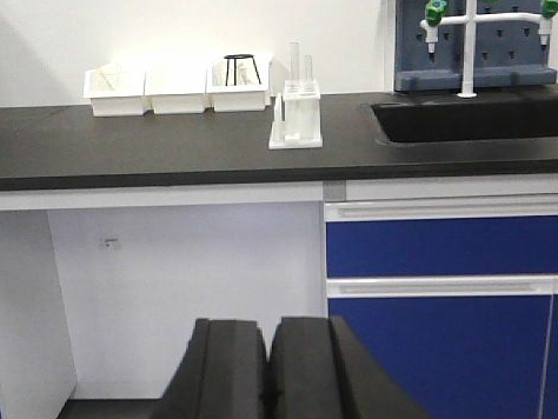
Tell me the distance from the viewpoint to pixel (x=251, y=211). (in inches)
54.3 in
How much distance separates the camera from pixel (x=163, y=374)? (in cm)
153.7 cm
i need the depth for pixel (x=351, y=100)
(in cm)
151.1 cm
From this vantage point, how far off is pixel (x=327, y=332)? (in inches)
4.3 in
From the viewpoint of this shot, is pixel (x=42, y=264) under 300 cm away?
yep
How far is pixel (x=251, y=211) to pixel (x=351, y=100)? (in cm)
40.3 cm
